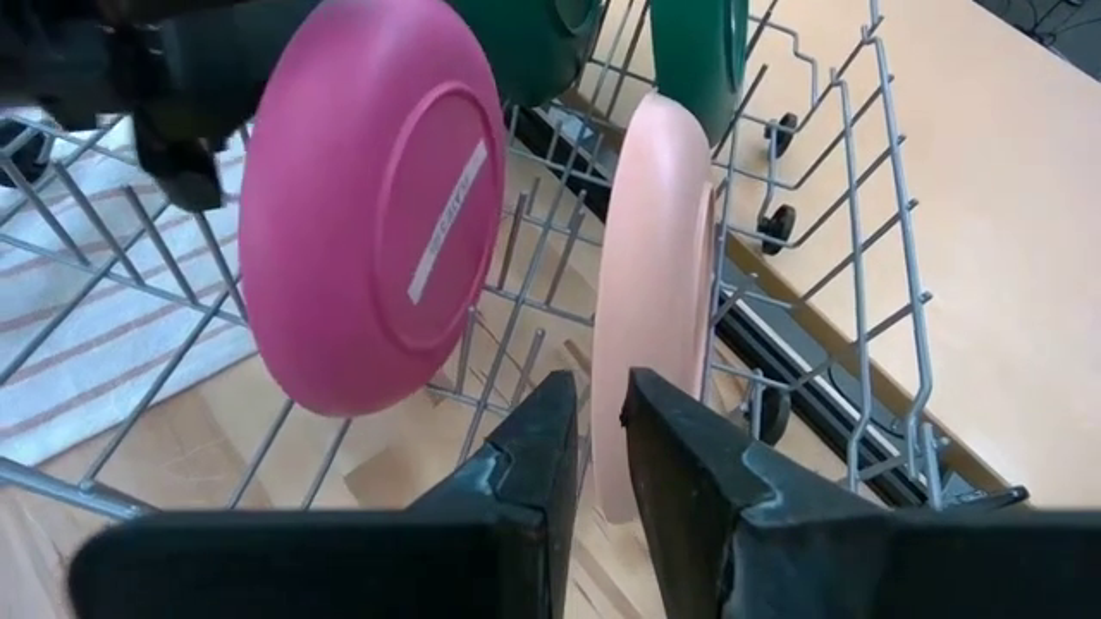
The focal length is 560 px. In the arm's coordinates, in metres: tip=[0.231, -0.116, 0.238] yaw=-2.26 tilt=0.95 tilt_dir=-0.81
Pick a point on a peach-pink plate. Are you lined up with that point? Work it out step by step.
Peach-pink plate: at (654, 258)
Where the gripper would land if lowered straight down: (498, 574)
Error right in the picture ≈ 0.024 m
Error up in the picture ≈ 0.057 m
Picture right, in the arm's axes = (cos(yaw), sin(yaw)) = (cos(-2.26), sin(-2.26)) = (-0.636, -0.772)
Picture up, in the arm's axes = (-sin(yaw), cos(yaw)) = (0.772, -0.636)
Move = error right × picture right + error up × picture up = 0.024 × (-0.636, -0.772) + 0.057 × (0.772, -0.636) = (0.029, -0.055) m
New position = tip + move = (0.231, -0.116) + (0.029, -0.055) = (0.260, -0.171) m
Length of the move = √(0.029² + (-0.055)²) = 0.062 m
Lined up (within 0.02 m)? 0.062 ≥ 0.02, so no
